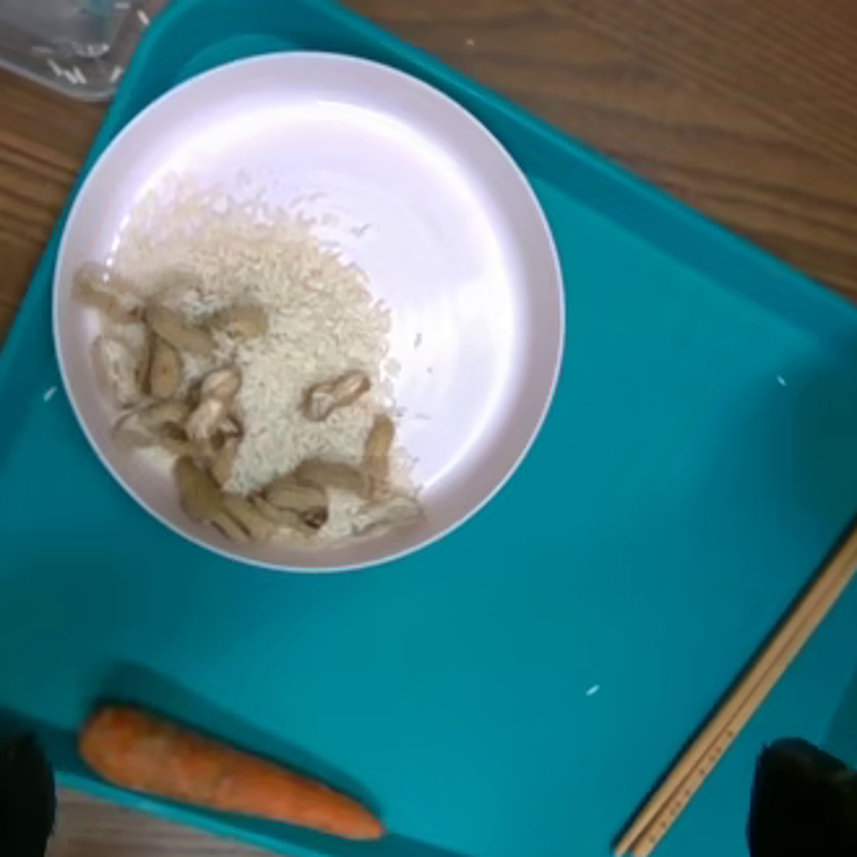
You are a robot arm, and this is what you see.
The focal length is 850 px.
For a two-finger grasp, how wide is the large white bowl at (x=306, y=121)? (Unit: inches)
7.3 in
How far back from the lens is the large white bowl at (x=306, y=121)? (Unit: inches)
12.1 in
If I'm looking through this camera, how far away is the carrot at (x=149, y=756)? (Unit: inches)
12.0 in
